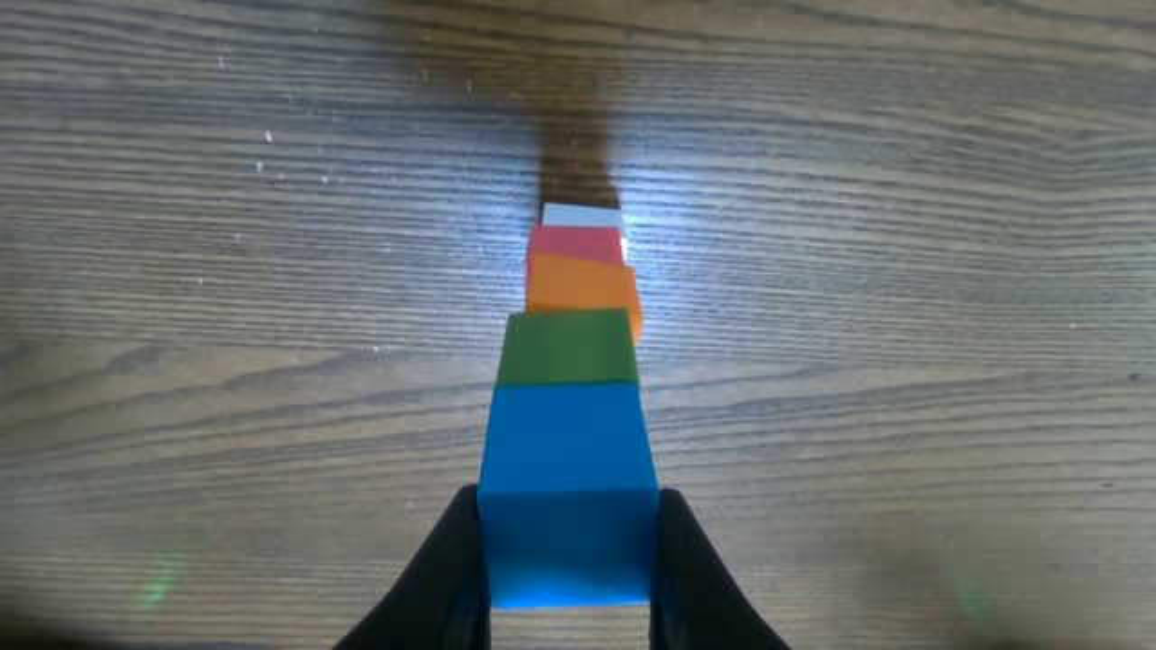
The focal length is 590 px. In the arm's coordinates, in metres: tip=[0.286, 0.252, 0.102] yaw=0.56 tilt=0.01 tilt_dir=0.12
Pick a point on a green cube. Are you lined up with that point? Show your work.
Green cube: at (569, 347)
Where the gripper would land: (577, 512)
Error right in the image ~ -0.002 m
Error up in the image ~ 0.018 m
Image right, in the arm's axes = (cos(yaw), sin(yaw)) = (cos(0.56), sin(0.56)) = (0.847, 0.531)
Image up, in the arm's axes = (-sin(yaw), cos(yaw)) = (-0.531, 0.847)
Move = error right * image right + error up * image up = -0.002 * (0.847, 0.531) + 0.018 * (-0.531, 0.847) = (-0.011, 0.014) m
Goal = tip + move = (0.286, 0.252) + (-0.011, 0.014) = (0.275, 0.266) m
Length of the move = sqrt((-0.011)**2 + 0.014**2) = 0.018 m
Lined up (within 0.02 m)? 0.018 < 0.02, so yes
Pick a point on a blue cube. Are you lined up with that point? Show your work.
Blue cube: at (569, 472)
Where the gripper would land: (577, 512)
Error right in the image ~ -0.002 m
Error up in the image ~ 0.016 m
Image right, in the arm's axes = (cos(yaw), sin(yaw)) = (cos(0.56), sin(0.56)) = (0.847, 0.531)
Image up, in the arm's axes = (-sin(yaw), cos(yaw)) = (-0.531, 0.847)
Move = error right * image right + error up * image up = -0.002 * (0.847, 0.531) + 0.016 * (-0.531, 0.847) = (-0.010, 0.012) m
Goal = tip + move = (0.286, 0.252) + (-0.010, 0.012) = (0.276, 0.264) m
Length of the move = sqrt((-0.010)**2 + 0.012**2) = 0.016 m
Lined up (within 0.02 m)? 0.016 < 0.02, so yes
